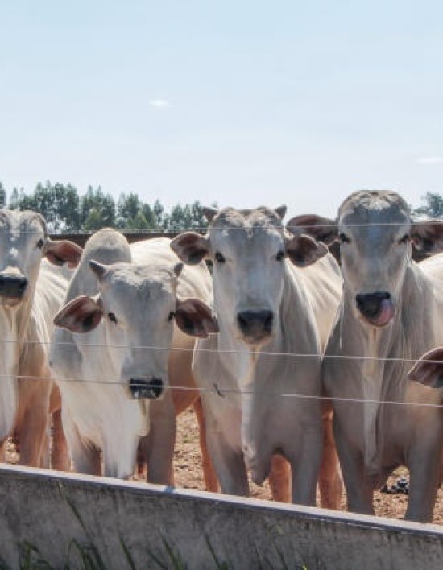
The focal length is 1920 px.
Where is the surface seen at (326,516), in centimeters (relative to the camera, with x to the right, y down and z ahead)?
(35, 76, 634)

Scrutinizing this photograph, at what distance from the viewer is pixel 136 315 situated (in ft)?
29.3

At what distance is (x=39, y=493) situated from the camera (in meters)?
7.56

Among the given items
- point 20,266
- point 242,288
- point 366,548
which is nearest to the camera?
point 366,548

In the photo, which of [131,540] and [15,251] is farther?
[15,251]

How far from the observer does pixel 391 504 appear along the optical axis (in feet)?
37.9

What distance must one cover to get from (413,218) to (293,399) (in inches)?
41.2

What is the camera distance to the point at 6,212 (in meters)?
10.9

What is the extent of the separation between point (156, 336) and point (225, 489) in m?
1.12

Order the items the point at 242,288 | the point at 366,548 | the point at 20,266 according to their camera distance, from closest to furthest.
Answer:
the point at 366,548 < the point at 242,288 < the point at 20,266

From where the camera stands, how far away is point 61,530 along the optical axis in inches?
294

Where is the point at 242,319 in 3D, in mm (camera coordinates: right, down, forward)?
(91, 152, 8510)

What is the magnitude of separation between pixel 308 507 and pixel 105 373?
10.6 feet

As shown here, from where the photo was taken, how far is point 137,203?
74245 millimetres

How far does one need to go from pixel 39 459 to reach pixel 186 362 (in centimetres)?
131

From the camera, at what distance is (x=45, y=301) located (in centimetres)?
1231

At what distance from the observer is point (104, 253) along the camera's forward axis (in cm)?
1024

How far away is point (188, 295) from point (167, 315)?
2.54m

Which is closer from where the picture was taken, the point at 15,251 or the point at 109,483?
the point at 109,483

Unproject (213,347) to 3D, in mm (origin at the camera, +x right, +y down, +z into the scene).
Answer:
(-38, 312, 9582)

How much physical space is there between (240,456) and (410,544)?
3.75 metres

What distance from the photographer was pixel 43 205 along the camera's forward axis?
5500 cm

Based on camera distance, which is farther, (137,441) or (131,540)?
(137,441)
